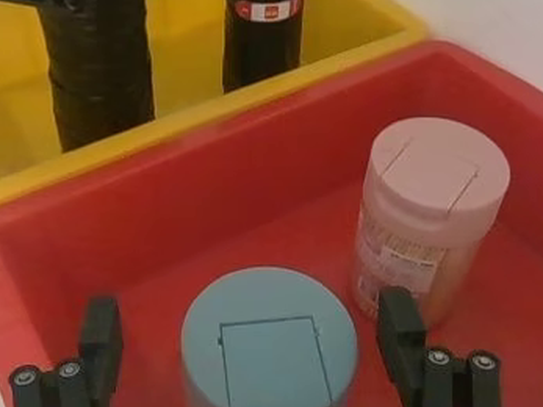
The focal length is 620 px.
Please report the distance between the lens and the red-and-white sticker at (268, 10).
31.1 centimetres
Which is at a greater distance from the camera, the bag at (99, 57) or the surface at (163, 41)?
the surface at (163, 41)
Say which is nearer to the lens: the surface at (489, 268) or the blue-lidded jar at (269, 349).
the blue-lidded jar at (269, 349)
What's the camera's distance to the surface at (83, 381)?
14.4 centimetres
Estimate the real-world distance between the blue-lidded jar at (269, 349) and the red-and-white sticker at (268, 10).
20.0 centimetres
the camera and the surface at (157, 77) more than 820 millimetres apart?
no
